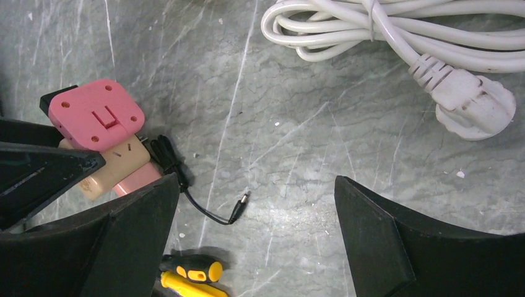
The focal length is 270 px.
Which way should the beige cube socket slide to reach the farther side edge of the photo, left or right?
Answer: Right
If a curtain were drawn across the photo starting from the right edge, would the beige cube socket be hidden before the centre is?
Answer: No
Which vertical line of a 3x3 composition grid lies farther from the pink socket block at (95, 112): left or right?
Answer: Right
